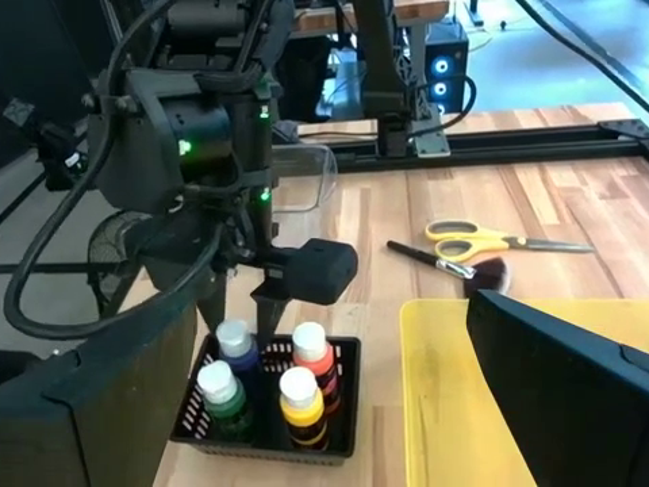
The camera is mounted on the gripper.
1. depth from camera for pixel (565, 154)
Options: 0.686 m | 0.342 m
0.686 m
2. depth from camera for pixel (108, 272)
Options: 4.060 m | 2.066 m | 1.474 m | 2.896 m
1.474 m
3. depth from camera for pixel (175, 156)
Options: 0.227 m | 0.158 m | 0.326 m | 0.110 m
0.227 m
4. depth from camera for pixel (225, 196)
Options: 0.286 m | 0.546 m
0.286 m
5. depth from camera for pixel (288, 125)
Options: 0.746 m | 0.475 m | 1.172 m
0.746 m
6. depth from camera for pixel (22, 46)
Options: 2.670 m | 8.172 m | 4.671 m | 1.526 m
2.670 m
